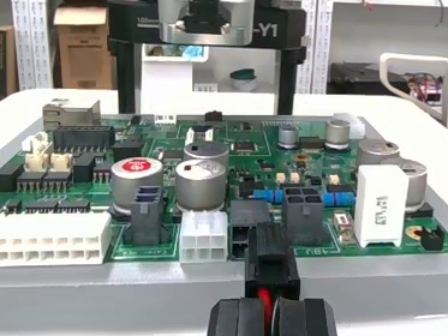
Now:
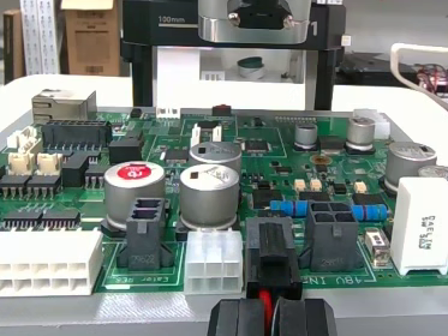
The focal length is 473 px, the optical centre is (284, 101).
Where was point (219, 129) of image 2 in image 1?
[210, 131]
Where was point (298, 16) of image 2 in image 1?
moved
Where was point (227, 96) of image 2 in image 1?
[219, 104]
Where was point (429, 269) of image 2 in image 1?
[385, 242]
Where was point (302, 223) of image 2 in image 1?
[280, 208]
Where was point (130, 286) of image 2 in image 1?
[134, 257]
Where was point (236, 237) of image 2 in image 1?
[222, 216]
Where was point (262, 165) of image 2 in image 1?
[248, 162]
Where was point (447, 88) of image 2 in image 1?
[437, 96]
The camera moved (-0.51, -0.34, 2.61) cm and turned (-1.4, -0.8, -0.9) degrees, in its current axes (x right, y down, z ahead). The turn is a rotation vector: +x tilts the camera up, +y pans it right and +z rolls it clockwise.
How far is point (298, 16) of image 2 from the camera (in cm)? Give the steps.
In image 1: it moved, so can't triangulate
Depth ~ 16.7 cm
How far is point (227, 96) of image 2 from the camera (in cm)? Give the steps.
In image 1: (219, 104)
Lens distortion: small
Corrected for the turn = (219, 104) rotated by (1.4, 0.8, 0.9) degrees = (226, 91)
Disparity in y = 91 - 96 = -5 px, too small to triangulate
Depth ~ 78.6 cm
